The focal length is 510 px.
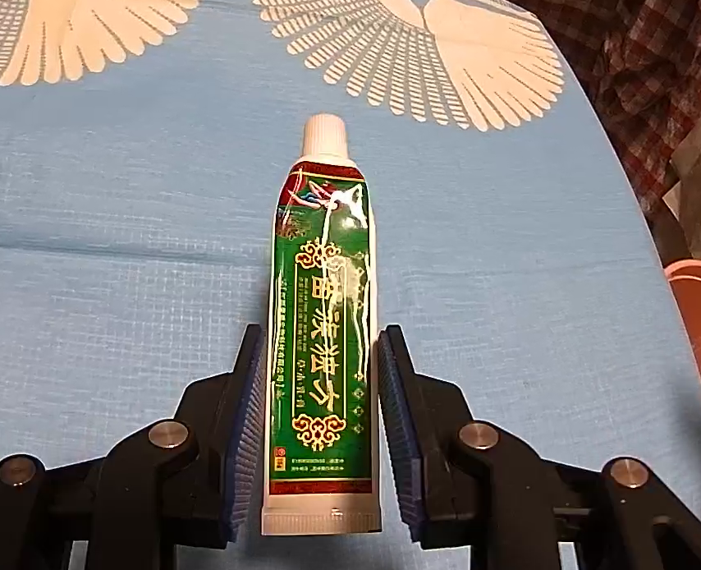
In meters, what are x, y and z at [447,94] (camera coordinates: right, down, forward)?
(0.067, -0.127, 0.319)

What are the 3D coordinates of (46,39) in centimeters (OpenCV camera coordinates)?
(-19.0, -14.7, 24.6)

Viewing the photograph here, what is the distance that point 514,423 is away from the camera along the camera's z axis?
211mm

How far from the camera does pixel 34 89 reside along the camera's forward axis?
0.741 feet

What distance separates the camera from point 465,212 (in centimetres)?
26.9

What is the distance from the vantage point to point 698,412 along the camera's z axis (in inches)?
9.16

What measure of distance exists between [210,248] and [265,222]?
30 millimetres

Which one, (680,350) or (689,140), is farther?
(689,140)

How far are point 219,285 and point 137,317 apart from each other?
38 mm

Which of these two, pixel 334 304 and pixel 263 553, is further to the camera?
pixel 263 553

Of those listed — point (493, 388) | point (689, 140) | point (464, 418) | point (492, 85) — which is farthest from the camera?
point (689, 140)

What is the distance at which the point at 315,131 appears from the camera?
0.14 meters

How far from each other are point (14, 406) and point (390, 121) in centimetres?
25.1

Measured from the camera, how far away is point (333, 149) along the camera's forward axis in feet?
0.46

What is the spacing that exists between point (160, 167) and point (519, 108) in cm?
24.6

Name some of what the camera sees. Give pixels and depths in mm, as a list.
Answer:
- green tube (320, 302): 125 mm
- blue cloth (38, 213): 196 mm

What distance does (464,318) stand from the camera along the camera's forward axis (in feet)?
0.77

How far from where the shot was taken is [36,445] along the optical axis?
0.518 feet
